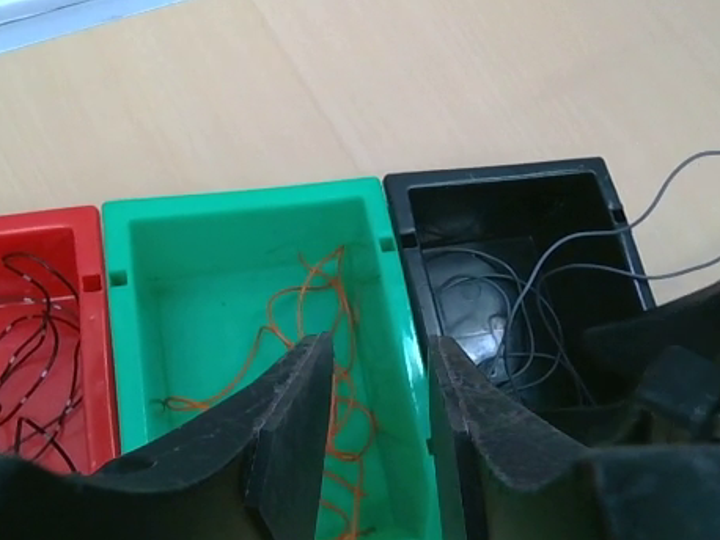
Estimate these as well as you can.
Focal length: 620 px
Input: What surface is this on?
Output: A light wood-look surface
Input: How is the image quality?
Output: The image is a little soft, but the lighting is bright enough to see clearly.
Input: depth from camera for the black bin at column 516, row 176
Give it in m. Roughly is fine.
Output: 0.30
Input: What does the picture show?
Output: A dark gripper is held above red, green and black bins with thin cords or cables in them.
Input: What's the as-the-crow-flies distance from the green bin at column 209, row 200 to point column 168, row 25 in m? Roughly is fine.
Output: 0.18
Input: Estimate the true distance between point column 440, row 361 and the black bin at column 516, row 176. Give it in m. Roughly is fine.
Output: 0.20
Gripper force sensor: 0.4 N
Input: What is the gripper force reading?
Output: 0.4 N
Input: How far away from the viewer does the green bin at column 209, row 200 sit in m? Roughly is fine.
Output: 0.27
